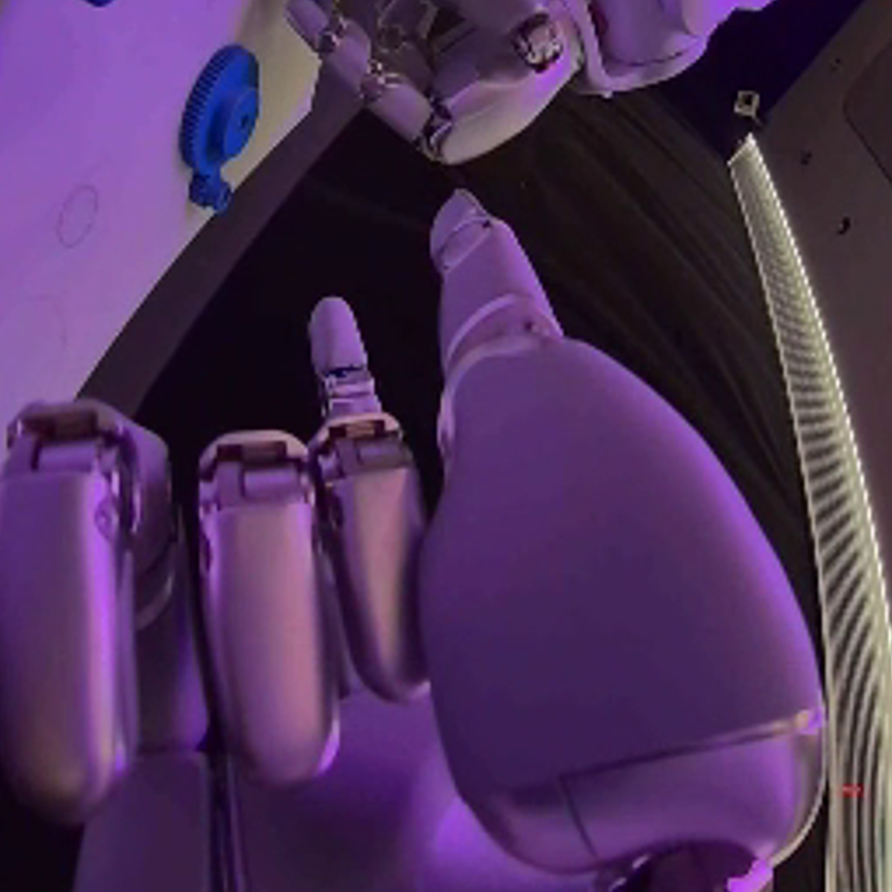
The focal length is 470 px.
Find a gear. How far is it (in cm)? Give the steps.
Location: (218, 117)
Opposite edges: (193, 196), (242, 47)
Size in pixels = sqrt((242 - 193)**2 + (196 - 47)**2) = 157 px
Real size ~ 7.4 cm
Depth = focal length * real size / size in pixels = 470 * 7.4 / 157 = 22.2 cm
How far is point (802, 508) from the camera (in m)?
1.63
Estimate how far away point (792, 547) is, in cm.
148.0
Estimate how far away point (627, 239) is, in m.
1.56
